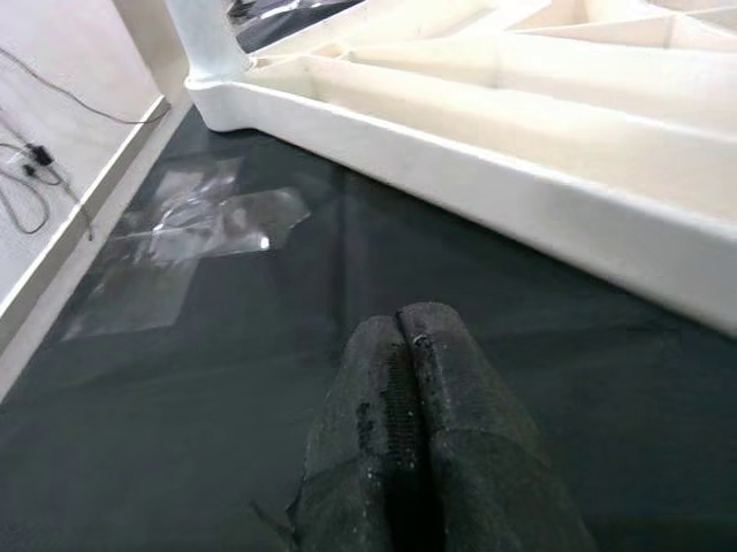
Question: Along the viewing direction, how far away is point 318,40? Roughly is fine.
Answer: roughly 14 inches

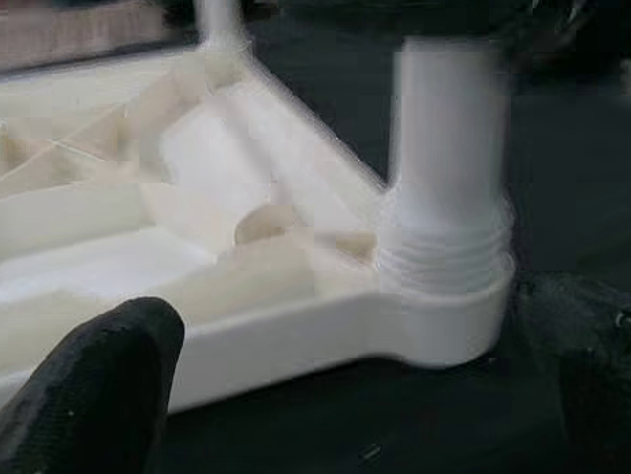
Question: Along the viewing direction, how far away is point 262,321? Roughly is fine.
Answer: roughly 8 inches

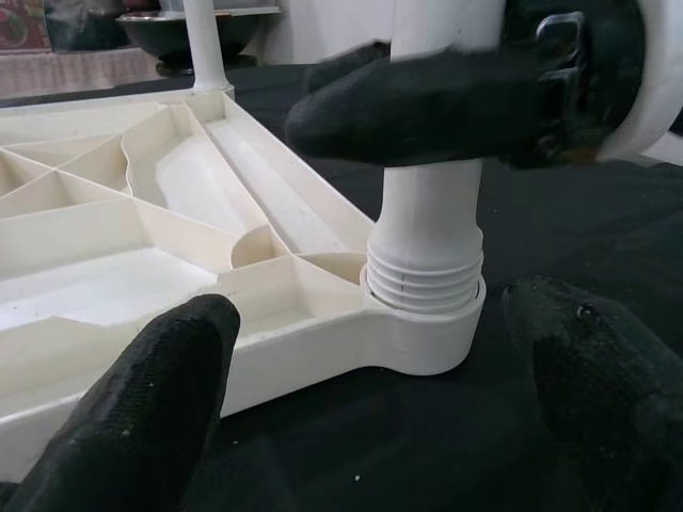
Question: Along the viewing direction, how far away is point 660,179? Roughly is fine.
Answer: roughly 16 inches

